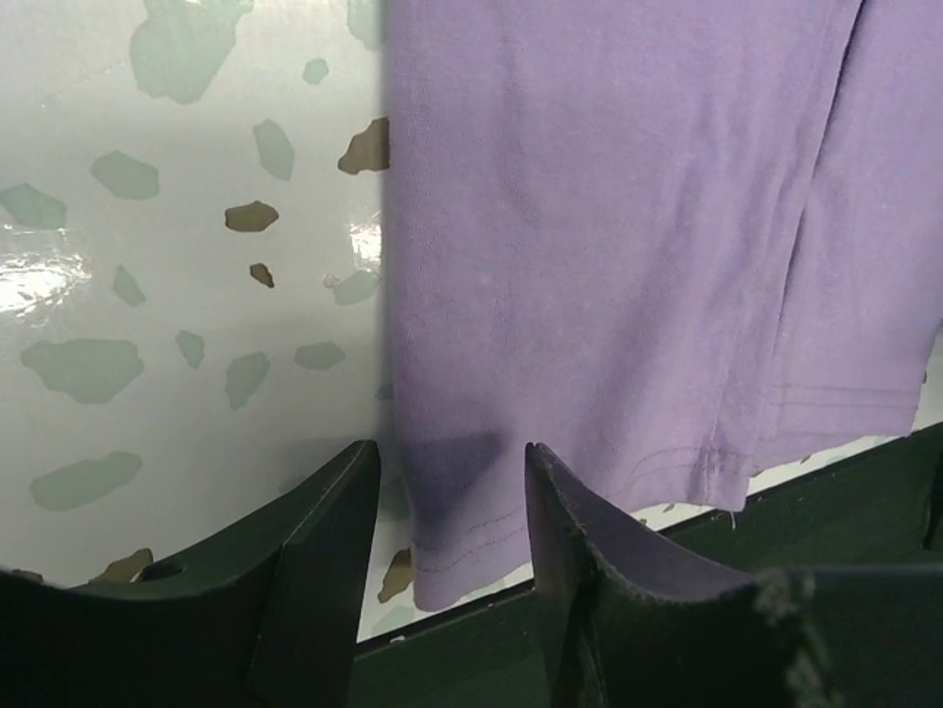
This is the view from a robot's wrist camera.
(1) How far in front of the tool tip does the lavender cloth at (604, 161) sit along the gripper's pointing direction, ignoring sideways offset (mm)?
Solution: 58
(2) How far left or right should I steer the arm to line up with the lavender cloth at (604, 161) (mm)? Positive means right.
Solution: 41
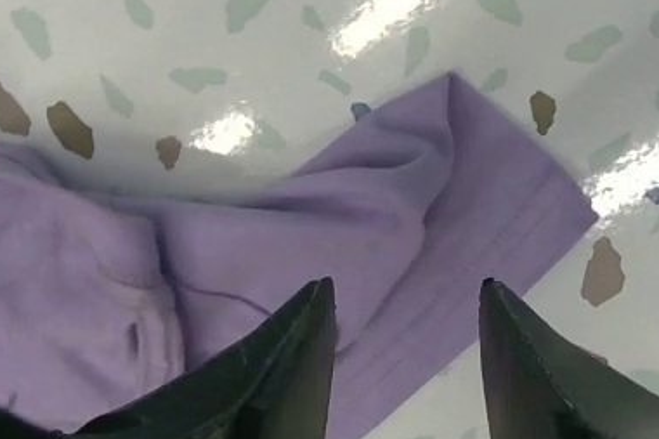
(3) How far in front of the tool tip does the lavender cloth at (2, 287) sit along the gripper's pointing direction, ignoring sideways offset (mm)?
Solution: 46
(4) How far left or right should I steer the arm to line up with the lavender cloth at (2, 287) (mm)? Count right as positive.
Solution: -137
